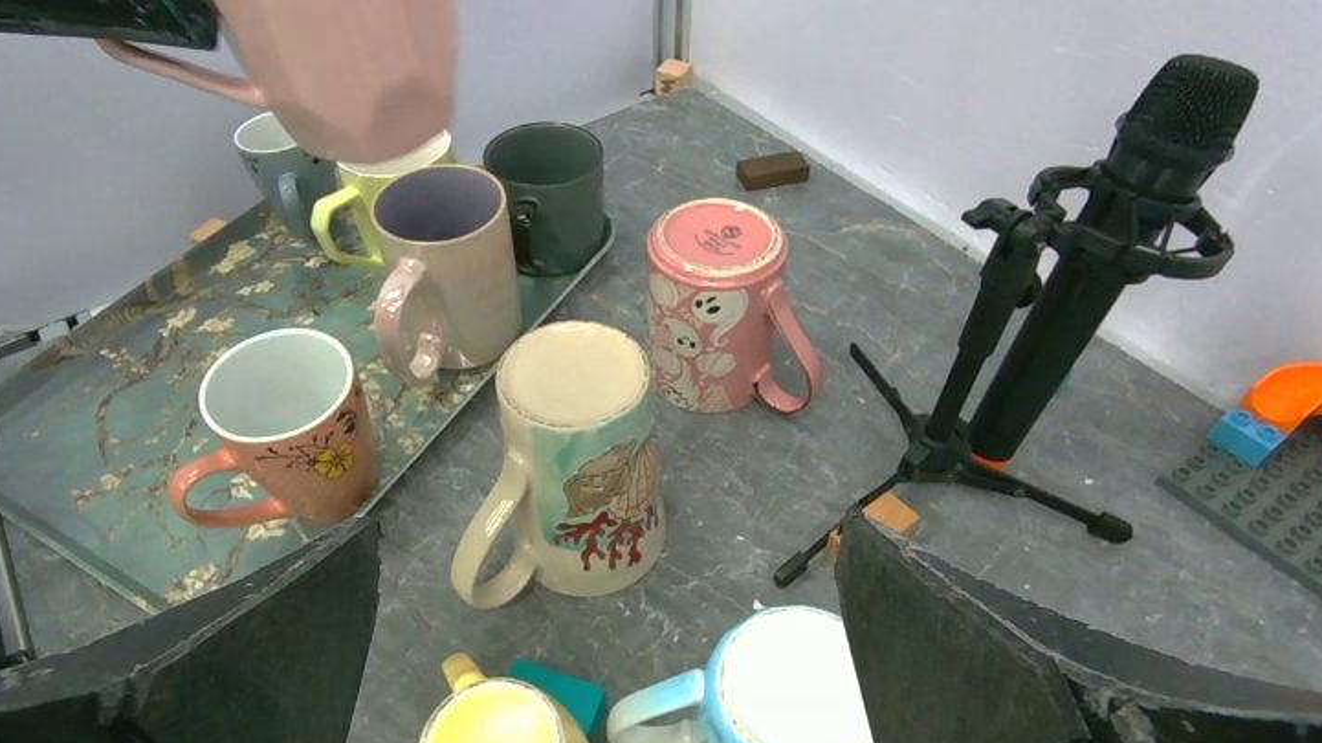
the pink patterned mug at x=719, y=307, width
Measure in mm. about 87 millimetres
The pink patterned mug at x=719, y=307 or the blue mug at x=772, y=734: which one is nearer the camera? the blue mug
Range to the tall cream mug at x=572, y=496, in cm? about 39.0 centimetres
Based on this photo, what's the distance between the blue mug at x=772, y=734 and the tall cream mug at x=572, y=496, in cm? about 14.4 centimetres
